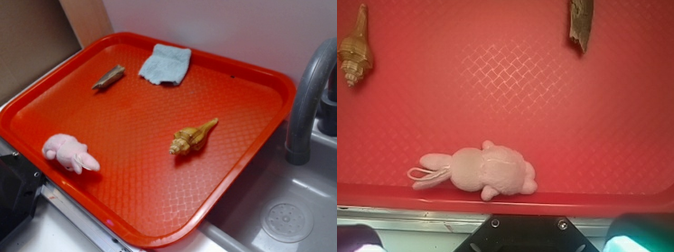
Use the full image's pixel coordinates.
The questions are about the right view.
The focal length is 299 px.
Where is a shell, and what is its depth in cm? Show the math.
Position in the image: (354, 53)
Edges: (338, 48), (368, 44)
Apparent size = √((368 − 338)² + (48 − 44)²) = 30 px
True size ≈ 2.7 cm
Distance = focal length × true size / apparent size = 299 × 2.7 / 30 = 26.9 cm
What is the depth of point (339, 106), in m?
0.296
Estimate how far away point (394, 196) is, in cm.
27.8
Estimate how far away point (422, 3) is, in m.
0.300
